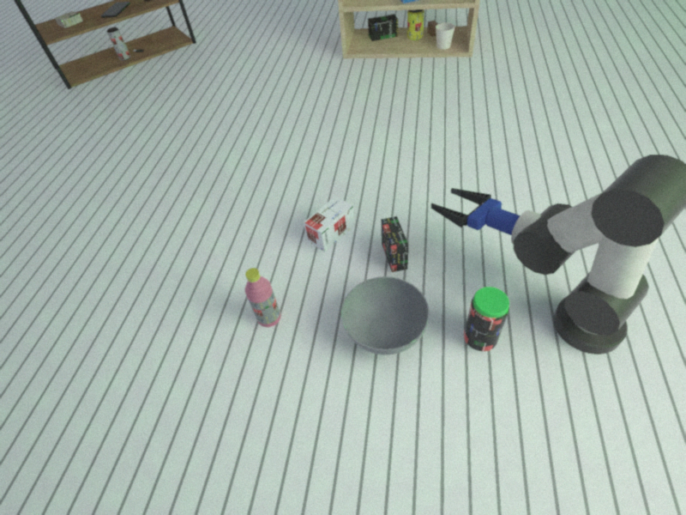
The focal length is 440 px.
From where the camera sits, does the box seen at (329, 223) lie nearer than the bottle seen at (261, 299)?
No
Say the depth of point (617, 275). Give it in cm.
80.5 centimeters
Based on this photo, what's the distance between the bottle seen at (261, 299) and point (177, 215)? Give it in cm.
55.1 centimeters
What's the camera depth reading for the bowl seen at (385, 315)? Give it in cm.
105.0 centimeters
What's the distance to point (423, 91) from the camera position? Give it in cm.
170.0 centimeters
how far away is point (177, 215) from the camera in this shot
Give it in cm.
135.6 centimeters
